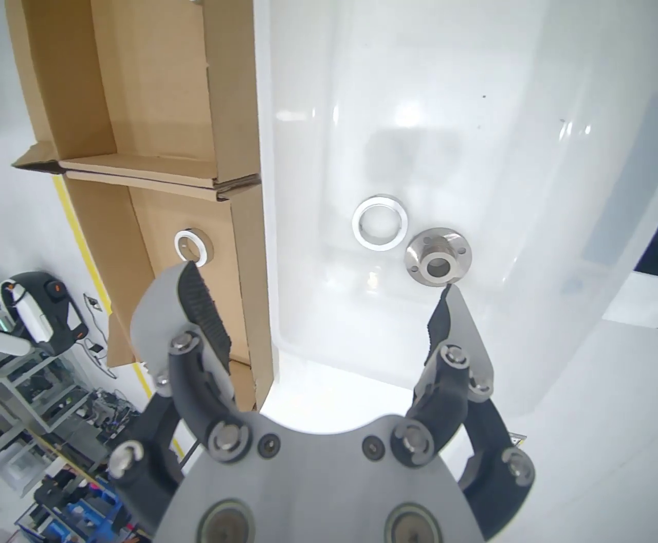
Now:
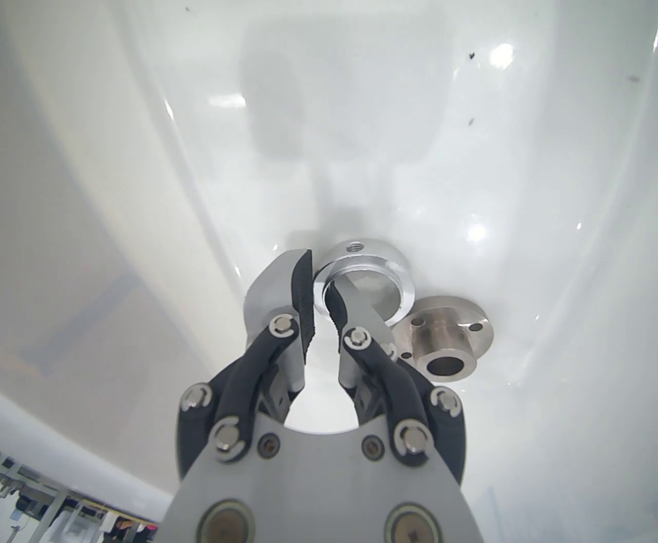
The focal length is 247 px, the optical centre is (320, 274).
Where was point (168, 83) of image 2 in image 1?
[340, 72]
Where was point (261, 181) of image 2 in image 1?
[366, 132]
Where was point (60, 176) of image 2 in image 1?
[254, 101]
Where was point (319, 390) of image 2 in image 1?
[342, 299]
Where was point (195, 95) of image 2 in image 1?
[351, 81]
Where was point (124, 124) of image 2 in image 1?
[306, 85]
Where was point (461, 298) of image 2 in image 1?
[456, 232]
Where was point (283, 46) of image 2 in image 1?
[401, 71]
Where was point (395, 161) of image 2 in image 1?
[437, 136]
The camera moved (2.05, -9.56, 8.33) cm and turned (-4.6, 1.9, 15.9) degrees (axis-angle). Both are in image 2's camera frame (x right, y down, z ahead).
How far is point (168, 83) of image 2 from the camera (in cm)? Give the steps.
Same point in image 1: (340, 72)
Lens distortion: too large to triangulate
Estimated depth ~ 8.6 cm
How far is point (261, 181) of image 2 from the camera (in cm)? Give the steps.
Same point in image 1: (366, 132)
Lens distortion: small
Without the rotation = (366, 132) rotated by (4.6, -1.9, -15.9) degrees = (314, 98)
Parallax in y = 98 - 181 = -83 px
Pixels from centre = 98 - 274 = -176 px
Depth = (focal length * move down - pixels from centre * move ahead) / parallax = (247 * (-9.56) - (-176) * 8.33) / (-83) = (-2361.32 - (-1466.08)) / (-83) = -895.24 / (-83) = 10.8 cm
